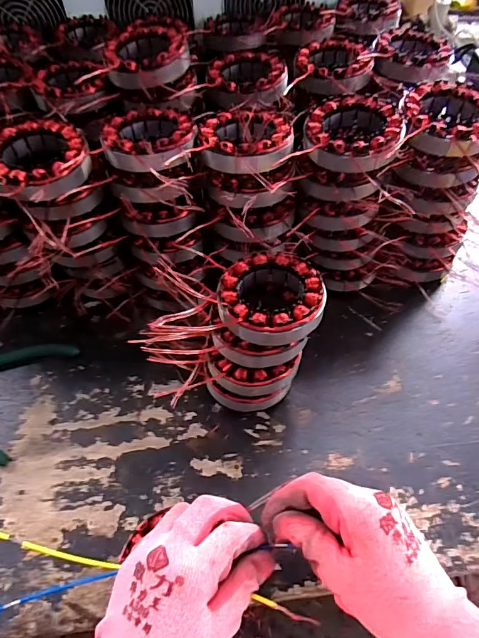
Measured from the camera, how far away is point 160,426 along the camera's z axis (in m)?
0.390

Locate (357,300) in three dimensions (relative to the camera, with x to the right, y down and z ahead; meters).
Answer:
(0.139, -0.022, 0.479)

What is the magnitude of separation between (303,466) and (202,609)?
0.522ft

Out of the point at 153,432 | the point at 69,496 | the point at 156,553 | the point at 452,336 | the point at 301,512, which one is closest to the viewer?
the point at 156,553

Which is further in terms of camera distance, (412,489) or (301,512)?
(412,489)

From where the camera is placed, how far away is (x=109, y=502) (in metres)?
0.344

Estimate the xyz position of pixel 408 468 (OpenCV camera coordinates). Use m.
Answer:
(0.150, 0.133, 0.361)

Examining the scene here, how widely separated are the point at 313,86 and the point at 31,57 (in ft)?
1.108

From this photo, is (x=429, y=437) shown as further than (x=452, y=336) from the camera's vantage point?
No

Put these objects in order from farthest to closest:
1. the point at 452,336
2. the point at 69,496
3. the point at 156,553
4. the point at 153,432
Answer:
the point at 452,336 → the point at 153,432 → the point at 69,496 → the point at 156,553

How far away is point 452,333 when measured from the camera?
45.3 centimetres

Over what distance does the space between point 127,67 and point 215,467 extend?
39.0 centimetres

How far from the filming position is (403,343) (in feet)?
1.468

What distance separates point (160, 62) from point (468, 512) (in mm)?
500

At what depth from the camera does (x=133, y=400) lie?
1.334ft

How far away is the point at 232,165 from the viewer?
35.5 centimetres

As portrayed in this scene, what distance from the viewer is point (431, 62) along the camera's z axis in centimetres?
43.7

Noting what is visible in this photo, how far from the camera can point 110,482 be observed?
1.166 feet

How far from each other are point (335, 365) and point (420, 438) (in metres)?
0.106

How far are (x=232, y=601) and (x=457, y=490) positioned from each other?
0.217m

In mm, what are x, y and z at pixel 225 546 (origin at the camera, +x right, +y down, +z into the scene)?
(-9, 141, 253)

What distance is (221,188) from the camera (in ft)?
1.231

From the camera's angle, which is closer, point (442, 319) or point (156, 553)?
point (156, 553)
